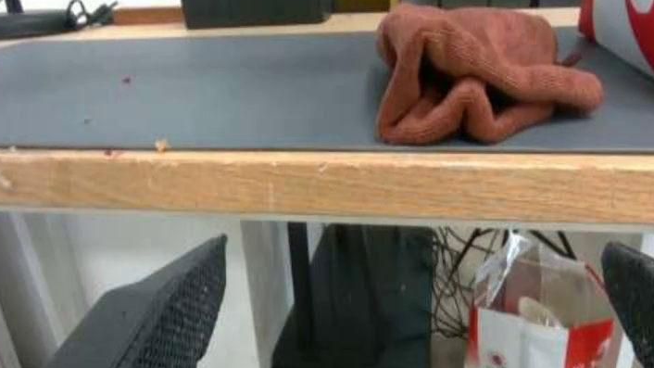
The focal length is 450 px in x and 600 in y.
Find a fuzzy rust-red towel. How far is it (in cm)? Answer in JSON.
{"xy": [476, 70], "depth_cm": 21.8}
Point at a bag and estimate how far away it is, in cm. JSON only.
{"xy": [541, 319], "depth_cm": 102.9}
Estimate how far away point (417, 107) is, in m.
0.228
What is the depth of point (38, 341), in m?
1.240
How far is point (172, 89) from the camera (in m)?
0.362
